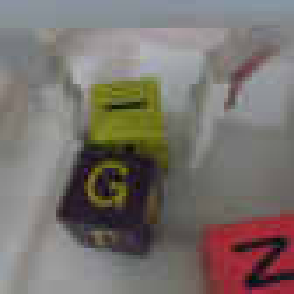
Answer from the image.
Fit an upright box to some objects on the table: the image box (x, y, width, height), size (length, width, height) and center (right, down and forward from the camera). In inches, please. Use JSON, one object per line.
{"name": "purple letter block", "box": [60, 147, 101, 109], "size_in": [1.5, 1.5, 1.4], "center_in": [-0.6, 1.1, 6.8]}

